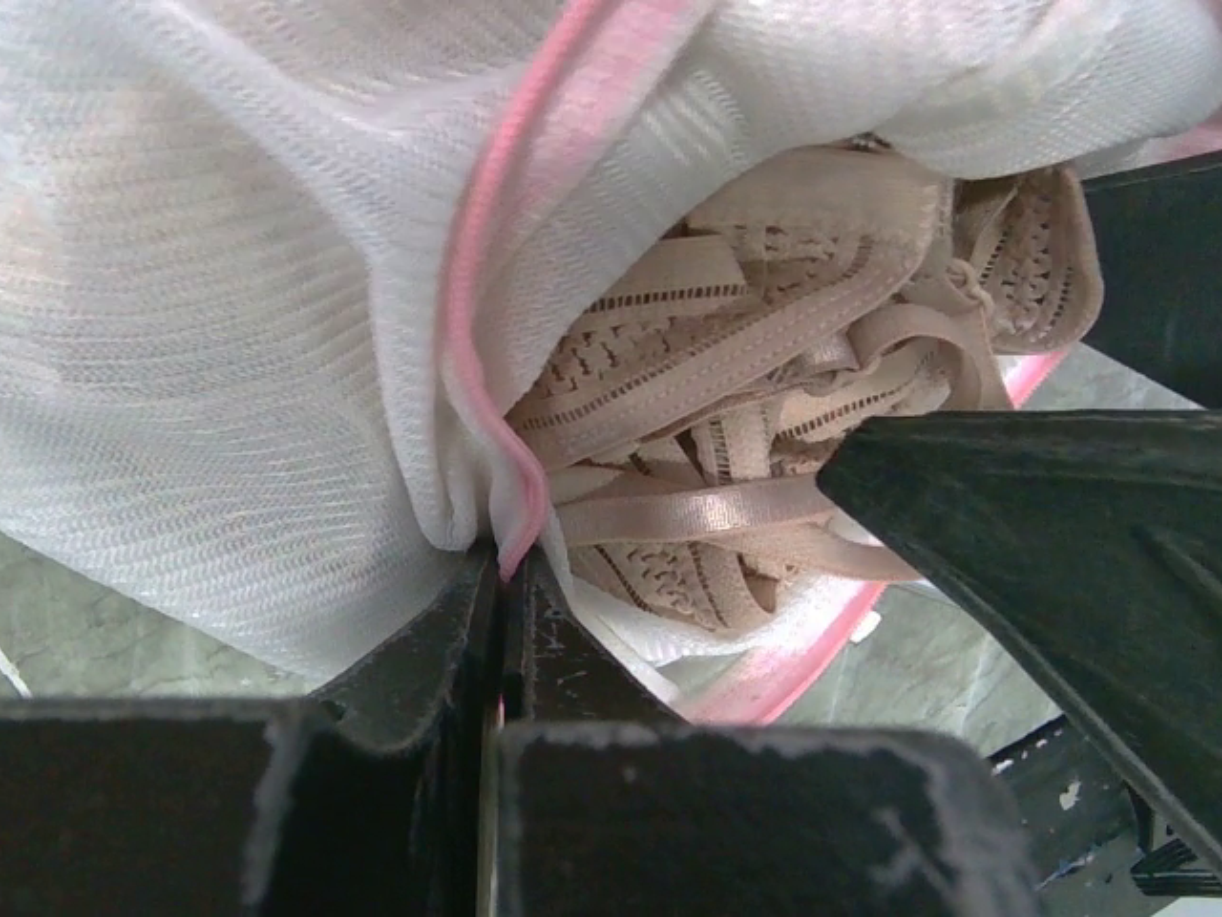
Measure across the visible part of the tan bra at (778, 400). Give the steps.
Actual size ≈ 8.1 cm
Edge pixels: (637, 604), (935, 174)
Size in the image = sqrt((935 - 637)^2 + (604 - 174)^2) = 523 px
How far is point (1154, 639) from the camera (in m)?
0.091
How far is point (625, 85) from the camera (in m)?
0.085
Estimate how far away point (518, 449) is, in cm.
11.1
